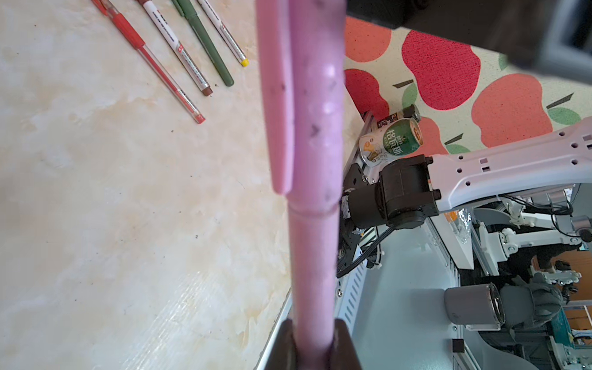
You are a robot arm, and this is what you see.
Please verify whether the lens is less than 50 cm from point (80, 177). Yep.
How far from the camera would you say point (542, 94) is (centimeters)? Estimated at 55.9 cm.
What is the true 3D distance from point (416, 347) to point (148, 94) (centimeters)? About 58.9 cm apart.
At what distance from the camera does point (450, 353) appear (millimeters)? Roughly 694 mm from the viewpoint.
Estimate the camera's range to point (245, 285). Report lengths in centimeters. It's about 31.4 cm away.
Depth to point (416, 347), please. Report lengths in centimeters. About 56.9 cm from the camera.
